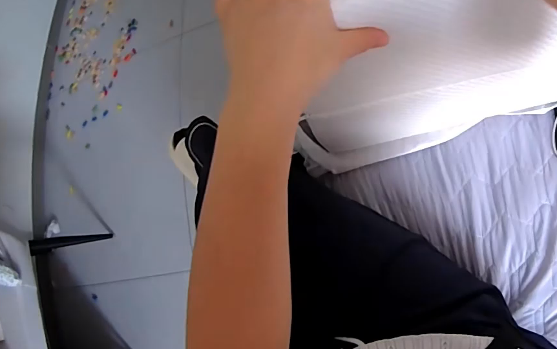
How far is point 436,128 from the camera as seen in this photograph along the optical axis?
51.0cm

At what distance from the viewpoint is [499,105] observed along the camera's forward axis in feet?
1.574

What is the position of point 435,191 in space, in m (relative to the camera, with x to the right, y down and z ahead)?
(0.211, 0.022, 0.507)

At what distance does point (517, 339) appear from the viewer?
0.339 metres

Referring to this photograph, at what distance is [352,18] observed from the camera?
269 mm

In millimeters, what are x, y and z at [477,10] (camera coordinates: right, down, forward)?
(149, -134, 267)

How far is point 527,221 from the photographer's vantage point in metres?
0.454

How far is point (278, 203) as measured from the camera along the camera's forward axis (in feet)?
0.884

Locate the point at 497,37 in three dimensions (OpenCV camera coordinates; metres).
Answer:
(0.185, -0.125, 0.297)

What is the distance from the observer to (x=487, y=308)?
371 millimetres

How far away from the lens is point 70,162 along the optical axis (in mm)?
1450

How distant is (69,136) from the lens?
1478 mm
